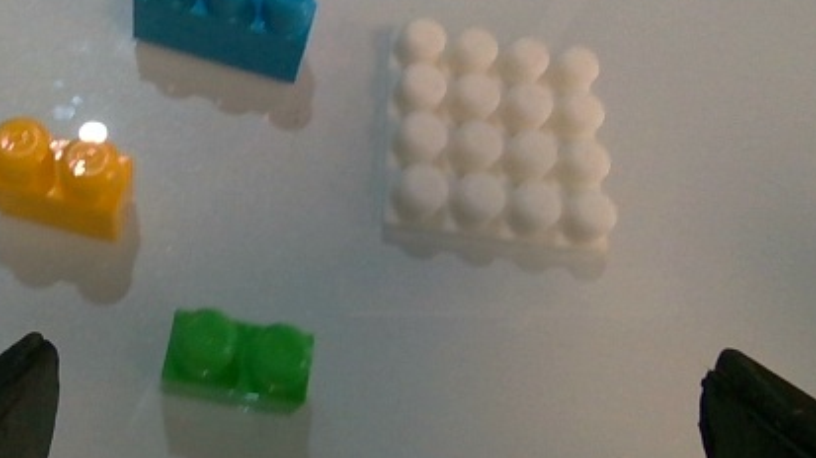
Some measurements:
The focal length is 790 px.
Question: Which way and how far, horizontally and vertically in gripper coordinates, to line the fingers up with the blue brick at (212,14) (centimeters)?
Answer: left 5.5; down 4.9

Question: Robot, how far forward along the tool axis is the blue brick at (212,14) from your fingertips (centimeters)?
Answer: 32.1

